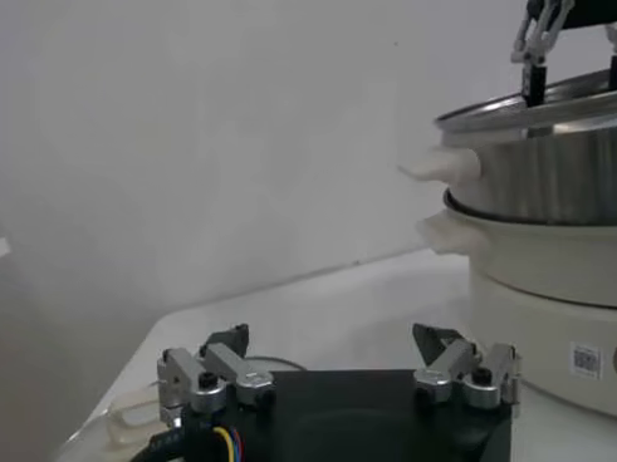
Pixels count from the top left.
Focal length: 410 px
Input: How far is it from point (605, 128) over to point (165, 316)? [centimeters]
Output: 65.6cm
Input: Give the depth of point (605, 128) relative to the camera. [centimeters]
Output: 21.4cm
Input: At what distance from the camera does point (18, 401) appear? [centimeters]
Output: 75.2cm
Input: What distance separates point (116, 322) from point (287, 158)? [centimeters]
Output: 41.2cm
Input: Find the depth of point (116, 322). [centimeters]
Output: 71.8cm
